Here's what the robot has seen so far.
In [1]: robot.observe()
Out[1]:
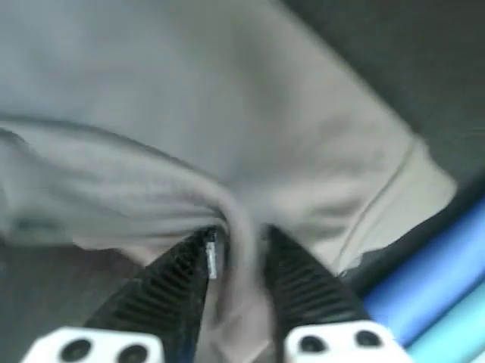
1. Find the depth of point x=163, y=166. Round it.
14 cm
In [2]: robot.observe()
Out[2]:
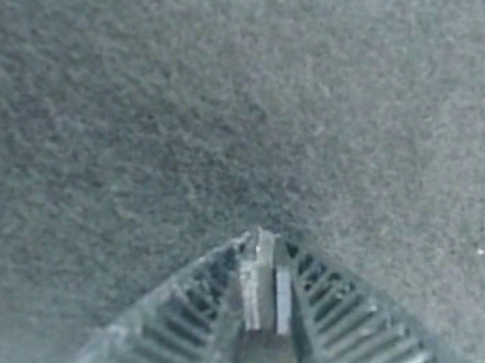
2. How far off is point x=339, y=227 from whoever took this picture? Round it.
13 cm
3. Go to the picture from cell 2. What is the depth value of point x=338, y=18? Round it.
12 cm
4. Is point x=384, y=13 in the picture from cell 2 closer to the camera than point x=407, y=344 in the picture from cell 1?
yes
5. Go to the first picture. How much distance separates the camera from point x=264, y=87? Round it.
14 cm
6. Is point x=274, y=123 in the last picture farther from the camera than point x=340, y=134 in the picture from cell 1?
no
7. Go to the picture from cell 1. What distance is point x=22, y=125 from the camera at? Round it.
13 cm
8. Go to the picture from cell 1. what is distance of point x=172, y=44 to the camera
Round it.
13 cm
